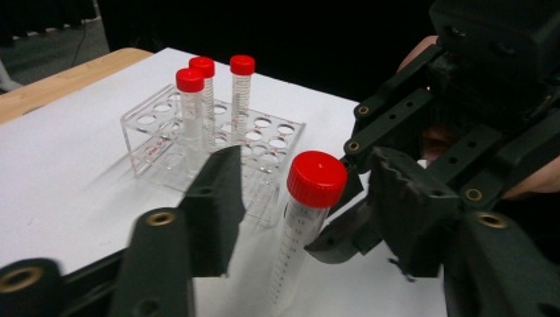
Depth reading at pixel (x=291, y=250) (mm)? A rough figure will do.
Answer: 133
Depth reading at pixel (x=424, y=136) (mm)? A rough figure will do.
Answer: 167
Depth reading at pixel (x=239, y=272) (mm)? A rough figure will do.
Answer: 237
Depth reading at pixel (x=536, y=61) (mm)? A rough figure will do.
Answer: 103
